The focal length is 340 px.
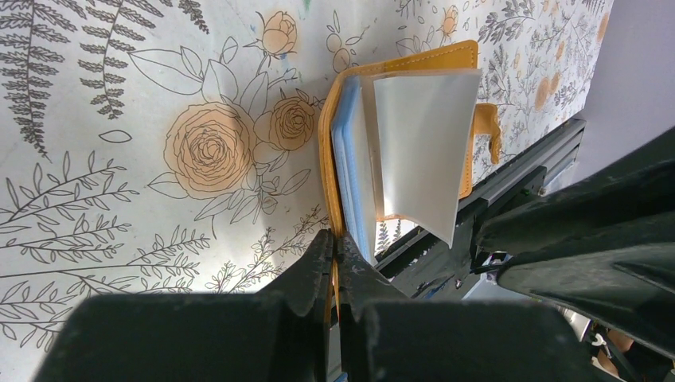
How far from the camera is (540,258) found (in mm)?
111

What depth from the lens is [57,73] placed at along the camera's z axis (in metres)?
0.10

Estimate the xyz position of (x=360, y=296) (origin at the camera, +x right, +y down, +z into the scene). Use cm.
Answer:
(0.5, 2.3, 7.8)

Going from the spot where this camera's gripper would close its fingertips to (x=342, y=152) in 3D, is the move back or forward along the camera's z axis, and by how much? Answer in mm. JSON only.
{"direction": "back", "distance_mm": 20}

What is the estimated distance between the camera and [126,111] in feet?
0.38

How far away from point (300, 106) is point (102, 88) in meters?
0.08

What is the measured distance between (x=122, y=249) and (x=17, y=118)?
5.4 cm

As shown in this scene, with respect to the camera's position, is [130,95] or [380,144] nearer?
[130,95]

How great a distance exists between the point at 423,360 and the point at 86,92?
125mm

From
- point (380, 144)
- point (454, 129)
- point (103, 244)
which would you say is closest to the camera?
point (103, 244)

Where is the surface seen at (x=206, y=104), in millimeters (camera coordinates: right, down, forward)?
(-52, -35, 134)

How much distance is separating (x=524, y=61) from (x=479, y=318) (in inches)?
15.00

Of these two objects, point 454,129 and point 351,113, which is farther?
point 454,129

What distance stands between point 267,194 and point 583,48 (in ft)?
1.70

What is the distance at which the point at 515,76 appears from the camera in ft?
1.09

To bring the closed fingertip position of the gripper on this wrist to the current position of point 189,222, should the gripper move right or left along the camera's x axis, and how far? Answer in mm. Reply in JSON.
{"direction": "left", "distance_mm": 61}

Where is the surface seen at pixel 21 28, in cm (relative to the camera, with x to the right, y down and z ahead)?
(-8.7, -4.5, 9.3)

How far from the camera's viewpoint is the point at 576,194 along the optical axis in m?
0.12

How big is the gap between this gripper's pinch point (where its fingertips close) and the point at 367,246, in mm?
22

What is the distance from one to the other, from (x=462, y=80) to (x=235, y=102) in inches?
4.07

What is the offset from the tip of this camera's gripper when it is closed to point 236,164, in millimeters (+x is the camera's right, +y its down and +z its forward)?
(-43, -32, 1)

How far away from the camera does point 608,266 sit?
0.11 meters

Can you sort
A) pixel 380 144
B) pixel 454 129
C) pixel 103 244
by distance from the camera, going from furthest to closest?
1. pixel 380 144
2. pixel 454 129
3. pixel 103 244

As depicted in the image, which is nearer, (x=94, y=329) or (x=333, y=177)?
(x=94, y=329)

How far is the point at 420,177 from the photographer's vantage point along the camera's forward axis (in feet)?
0.64

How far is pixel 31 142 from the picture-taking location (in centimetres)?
10.1

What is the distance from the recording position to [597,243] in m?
0.11
